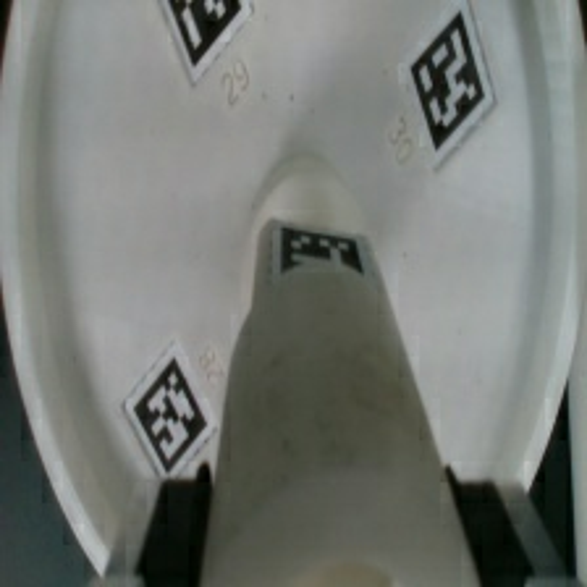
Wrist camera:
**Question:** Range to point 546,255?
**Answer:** Around 6 inches.

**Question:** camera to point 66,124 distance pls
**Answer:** Around 6 inches.

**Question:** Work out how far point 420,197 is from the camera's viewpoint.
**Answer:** Around 6 inches.

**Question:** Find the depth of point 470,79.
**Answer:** Around 6 inches.

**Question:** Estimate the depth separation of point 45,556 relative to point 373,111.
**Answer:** Around 1 inch.

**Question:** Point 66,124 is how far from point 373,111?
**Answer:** Around 4 inches.

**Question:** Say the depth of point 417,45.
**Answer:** Around 6 inches.

